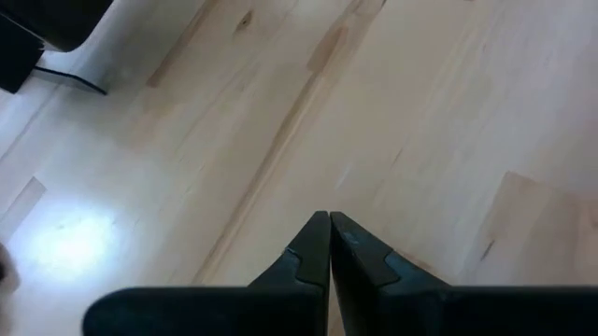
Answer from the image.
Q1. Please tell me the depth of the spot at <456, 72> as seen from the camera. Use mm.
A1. The depth is 142 mm.

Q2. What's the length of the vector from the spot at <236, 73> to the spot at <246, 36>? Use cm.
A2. Somewhere around 3 cm.

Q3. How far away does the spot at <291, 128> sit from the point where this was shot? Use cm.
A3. It's 16 cm away.

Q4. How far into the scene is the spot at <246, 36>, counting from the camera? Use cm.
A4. Around 20 cm.

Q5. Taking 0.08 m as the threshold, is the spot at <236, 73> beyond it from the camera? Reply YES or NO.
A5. YES

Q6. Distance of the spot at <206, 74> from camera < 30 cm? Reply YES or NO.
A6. YES

